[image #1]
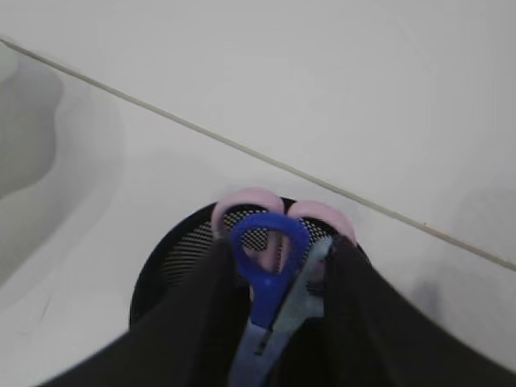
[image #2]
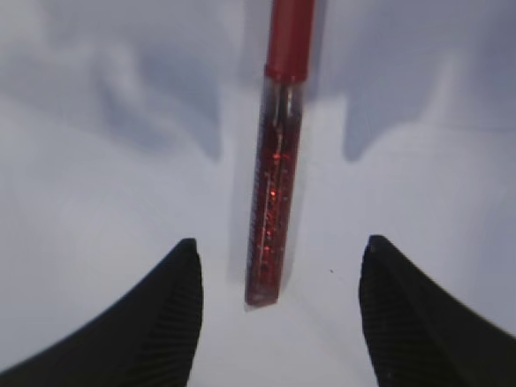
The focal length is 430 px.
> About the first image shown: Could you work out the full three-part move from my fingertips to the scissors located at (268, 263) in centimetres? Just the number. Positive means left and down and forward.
[0.3, 2.2, 2.2]
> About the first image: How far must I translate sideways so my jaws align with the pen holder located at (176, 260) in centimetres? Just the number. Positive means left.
3.6
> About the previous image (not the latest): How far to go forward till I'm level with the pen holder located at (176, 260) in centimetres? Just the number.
2.6
